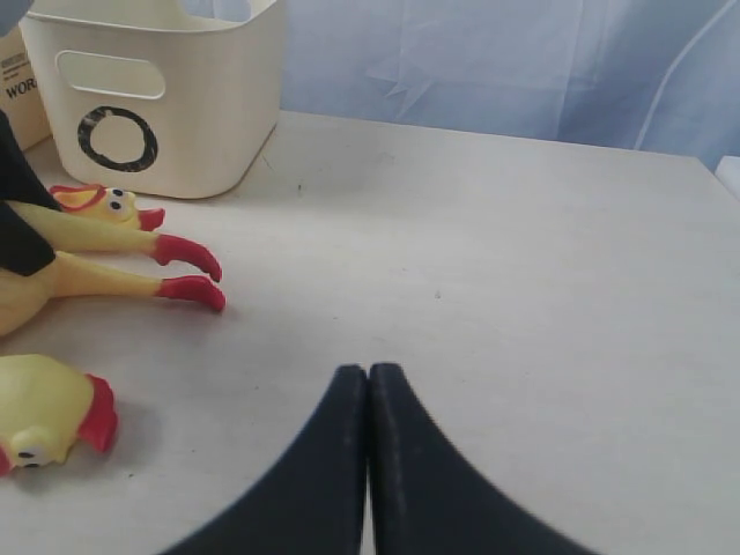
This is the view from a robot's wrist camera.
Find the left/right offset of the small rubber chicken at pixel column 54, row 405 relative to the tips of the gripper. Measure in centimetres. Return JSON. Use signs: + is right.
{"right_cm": -14.7}
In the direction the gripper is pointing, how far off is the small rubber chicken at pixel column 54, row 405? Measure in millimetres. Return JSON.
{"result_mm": 132}
